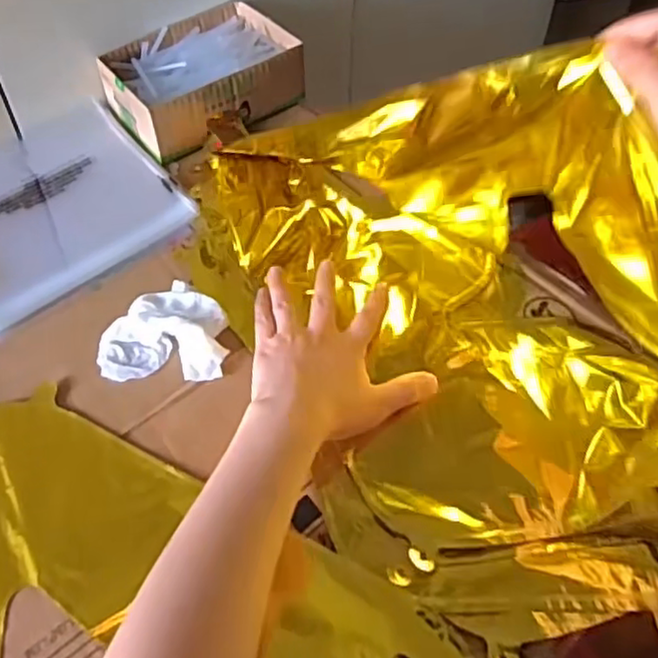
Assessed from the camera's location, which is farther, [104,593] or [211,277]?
[211,277]

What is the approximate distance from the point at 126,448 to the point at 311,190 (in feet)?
0.931

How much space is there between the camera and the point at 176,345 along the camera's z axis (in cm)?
51.4

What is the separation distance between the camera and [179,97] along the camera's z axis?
57.9cm

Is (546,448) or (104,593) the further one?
(546,448)

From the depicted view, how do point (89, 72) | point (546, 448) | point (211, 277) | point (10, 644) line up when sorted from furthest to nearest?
point (89, 72) > point (211, 277) > point (546, 448) > point (10, 644)

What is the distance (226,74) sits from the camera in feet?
1.972

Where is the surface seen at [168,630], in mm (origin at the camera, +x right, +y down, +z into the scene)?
(-73, 123, 319)

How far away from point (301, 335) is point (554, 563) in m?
0.199

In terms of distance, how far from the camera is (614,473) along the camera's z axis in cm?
48.3

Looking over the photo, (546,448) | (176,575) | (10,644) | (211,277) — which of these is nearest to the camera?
(176,575)

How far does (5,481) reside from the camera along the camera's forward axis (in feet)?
1.495

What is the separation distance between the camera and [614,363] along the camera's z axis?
50.5 centimetres

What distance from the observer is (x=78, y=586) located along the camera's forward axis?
0.431m

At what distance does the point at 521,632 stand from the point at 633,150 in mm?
280

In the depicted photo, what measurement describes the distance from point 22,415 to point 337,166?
34.0 cm

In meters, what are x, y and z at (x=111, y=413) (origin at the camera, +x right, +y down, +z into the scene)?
(-0.159, 0.055, 0.486)

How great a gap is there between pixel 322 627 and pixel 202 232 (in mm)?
305

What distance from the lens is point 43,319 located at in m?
0.528

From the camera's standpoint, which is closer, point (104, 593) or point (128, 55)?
point (104, 593)

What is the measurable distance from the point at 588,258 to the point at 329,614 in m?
0.285

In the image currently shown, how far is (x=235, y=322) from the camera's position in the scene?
528mm

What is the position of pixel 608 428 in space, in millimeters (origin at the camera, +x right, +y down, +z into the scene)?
(176, 54, 495)
